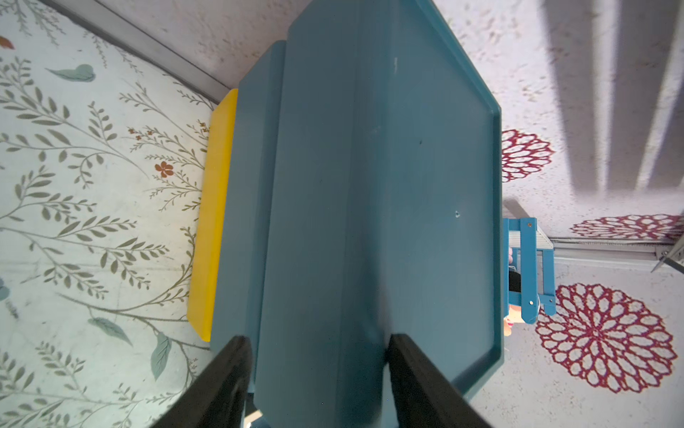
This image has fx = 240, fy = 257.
If I want the fingers aimed exactly at the yellow strip @ [219, 147], how do I shift them without going forward, in centimeters?
Left: 9.2 cm and up: 4.1 cm.

Determine the axial distance between the fingertips and the yellow strip @ [219, 147]. (in centimeters)
~14.7 cm.

